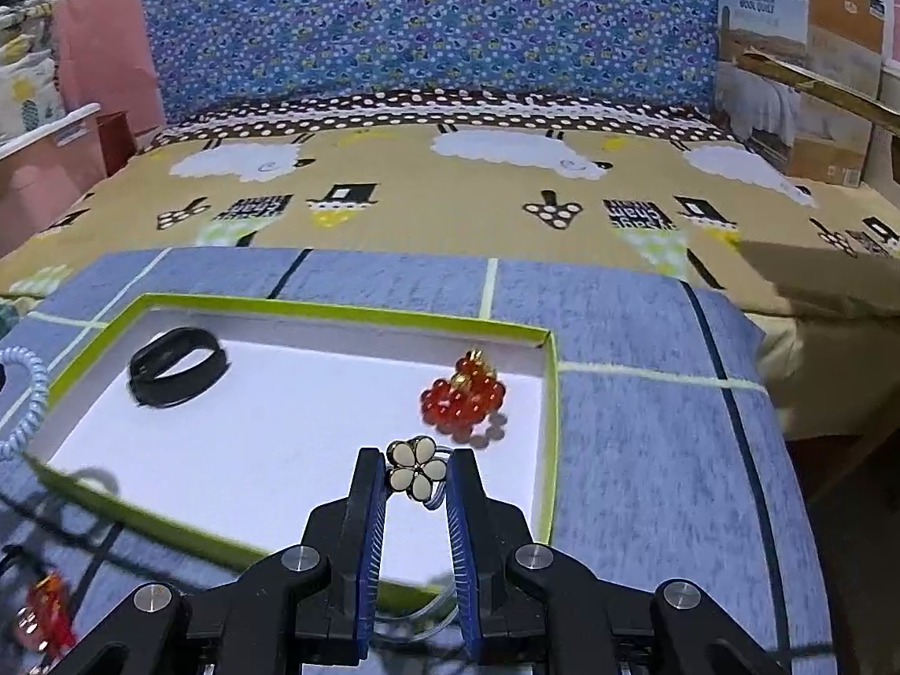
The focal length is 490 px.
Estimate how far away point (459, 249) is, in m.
0.538
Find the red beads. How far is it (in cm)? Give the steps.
Location: (464, 402)
Opposite edges: (433, 426), (492, 370)
Apparent span = sqrt((492 - 433)**2 + (426 - 370)**2) = 81 px
Physical span ~ 4.1 cm
Depth = focal length * physical span / apparent span = 490 * 4.1 / 81 = 24.8 cm
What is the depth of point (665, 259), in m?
0.502
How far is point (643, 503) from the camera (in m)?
0.196
